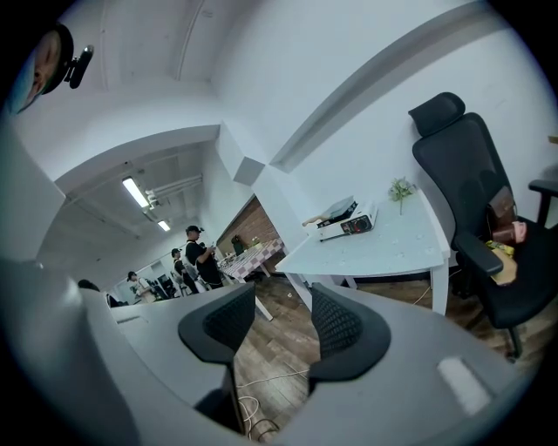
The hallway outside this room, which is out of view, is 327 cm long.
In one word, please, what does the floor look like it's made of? Wood
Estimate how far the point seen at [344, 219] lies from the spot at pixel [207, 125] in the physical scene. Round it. ~56 in
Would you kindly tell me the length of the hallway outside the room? 327 cm
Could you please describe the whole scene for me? This is a wide, fisheye view of an indoor room with white walls and a wood-look floor, with dark gripper fingers in the foreground. A pale table on the right holds a white device and a small green plant, and a black chair with a few items on its seat stands beside it. In the background on the left, several people in dark clothing are standing under ceiling lights.
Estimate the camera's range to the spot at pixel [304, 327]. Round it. ~39 in
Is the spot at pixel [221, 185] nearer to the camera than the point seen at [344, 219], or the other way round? The point seen at [344, 219]
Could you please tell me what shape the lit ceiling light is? Long and narrow
